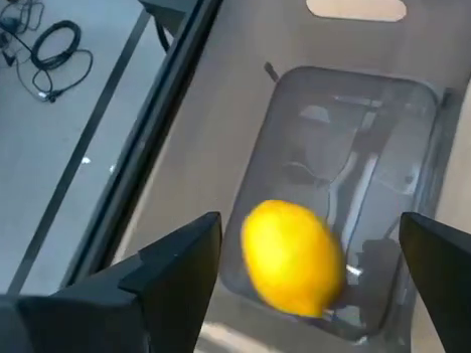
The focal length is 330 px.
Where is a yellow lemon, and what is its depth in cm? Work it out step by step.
Location: (292, 257)
Edges: (243, 223), (338, 293)
Span in pixels = √((338 - 243)² + (293 - 223)²) = 118 px
Actual span ≈ 5.9 cm
Distance = focal length · actual span / span in pixels = 330 · 5.9 / 118 = 16.5 cm
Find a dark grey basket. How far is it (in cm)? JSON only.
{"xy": [363, 142], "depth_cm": 21.4}
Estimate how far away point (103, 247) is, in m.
0.237
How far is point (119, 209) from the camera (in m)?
0.243
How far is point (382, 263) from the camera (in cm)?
18.9
